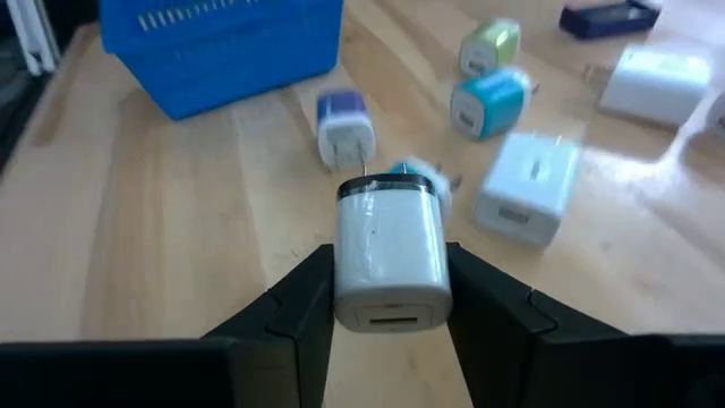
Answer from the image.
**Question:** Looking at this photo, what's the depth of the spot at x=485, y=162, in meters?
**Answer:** around 0.202 meters

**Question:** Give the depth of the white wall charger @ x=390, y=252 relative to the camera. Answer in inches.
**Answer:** around 3.5 inches

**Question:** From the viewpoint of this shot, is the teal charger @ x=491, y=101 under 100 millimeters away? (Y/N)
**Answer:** N

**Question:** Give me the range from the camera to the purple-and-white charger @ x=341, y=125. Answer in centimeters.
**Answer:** around 18.7 centimeters

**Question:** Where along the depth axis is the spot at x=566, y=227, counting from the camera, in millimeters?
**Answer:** around 168 millimeters

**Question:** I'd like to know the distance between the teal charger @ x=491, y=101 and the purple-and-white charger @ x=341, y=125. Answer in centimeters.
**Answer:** around 8.1 centimeters

